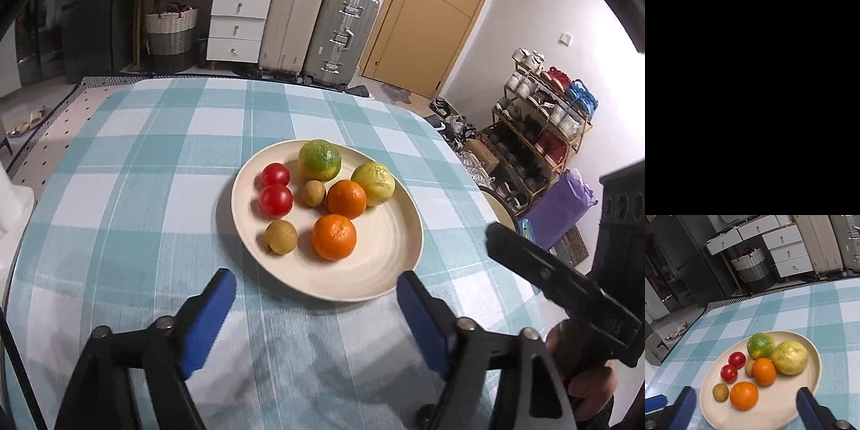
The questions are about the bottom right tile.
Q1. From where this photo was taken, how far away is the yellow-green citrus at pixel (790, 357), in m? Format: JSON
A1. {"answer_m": 0.228}

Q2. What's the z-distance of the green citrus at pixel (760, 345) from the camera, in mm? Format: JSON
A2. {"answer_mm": 278}

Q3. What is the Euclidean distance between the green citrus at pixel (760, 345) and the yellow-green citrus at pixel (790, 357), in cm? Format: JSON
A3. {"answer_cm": 6.4}

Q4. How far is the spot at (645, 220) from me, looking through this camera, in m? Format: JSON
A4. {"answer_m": 1.917}

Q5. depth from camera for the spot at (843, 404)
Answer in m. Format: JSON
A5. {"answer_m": 0.176}

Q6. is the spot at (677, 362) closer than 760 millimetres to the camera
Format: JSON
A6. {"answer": true}

